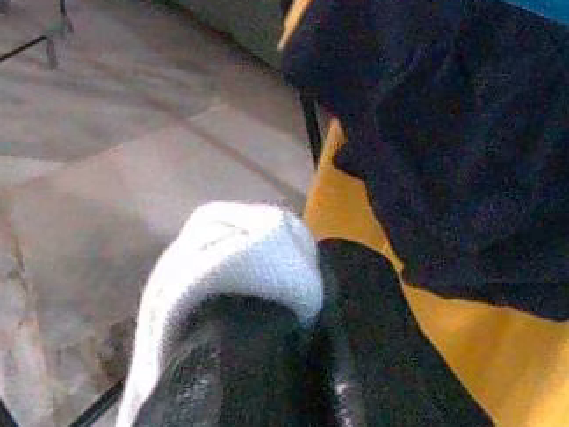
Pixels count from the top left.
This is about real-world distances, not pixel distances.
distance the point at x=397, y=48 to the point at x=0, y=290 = 66 centimeters
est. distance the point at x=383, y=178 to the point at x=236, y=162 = 63 centimeters
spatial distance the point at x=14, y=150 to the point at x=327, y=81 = 73 centimeters
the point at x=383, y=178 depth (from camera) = 42 centimeters
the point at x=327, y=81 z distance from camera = 42 centimeters
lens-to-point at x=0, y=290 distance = 86 centimeters
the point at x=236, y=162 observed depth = 103 centimeters
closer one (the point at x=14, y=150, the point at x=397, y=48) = the point at x=397, y=48
